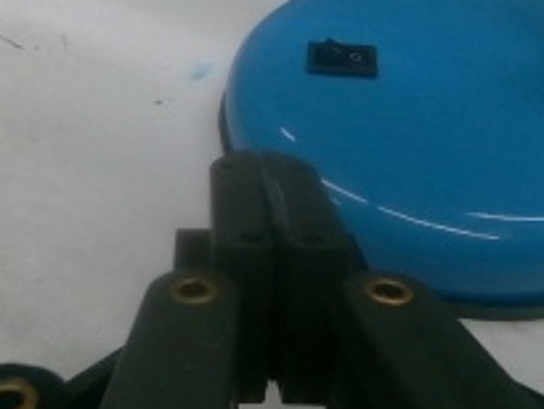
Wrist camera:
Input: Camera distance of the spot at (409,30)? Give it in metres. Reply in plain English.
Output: The distance from the camera to the spot at (409,30) is 0.19 metres.
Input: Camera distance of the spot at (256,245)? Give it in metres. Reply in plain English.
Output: The distance from the camera to the spot at (256,245) is 0.08 metres.
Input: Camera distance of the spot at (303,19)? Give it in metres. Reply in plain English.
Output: The distance from the camera to the spot at (303,19) is 0.20 metres.
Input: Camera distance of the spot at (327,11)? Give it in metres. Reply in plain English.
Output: The distance from the camera to the spot at (327,11) is 0.20 metres.
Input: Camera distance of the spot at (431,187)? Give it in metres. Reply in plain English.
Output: The distance from the camera to the spot at (431,187) is 0.15 metres.
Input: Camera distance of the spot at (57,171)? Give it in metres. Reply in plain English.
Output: The distance from the camera to the spot at (57,171) is 0.18 metres.
